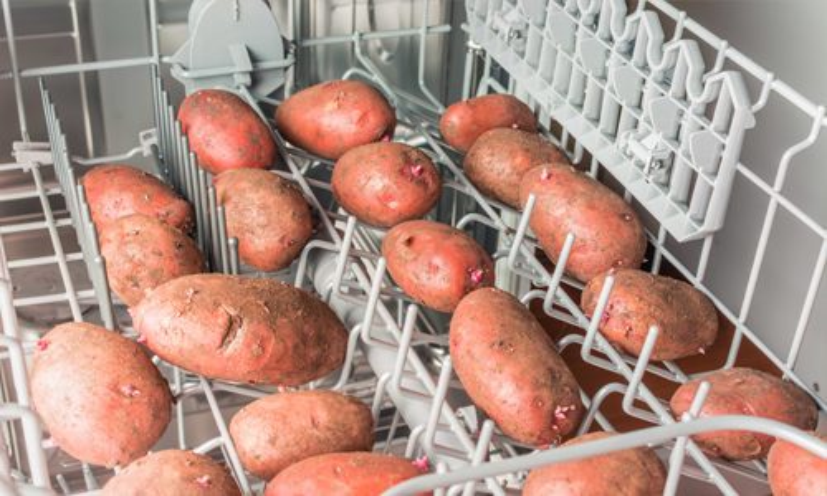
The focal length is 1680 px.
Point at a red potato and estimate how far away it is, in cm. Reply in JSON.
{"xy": [242, 329], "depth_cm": 91.1}
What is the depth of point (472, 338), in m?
0.920
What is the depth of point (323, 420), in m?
0.890
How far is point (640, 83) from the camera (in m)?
1.026
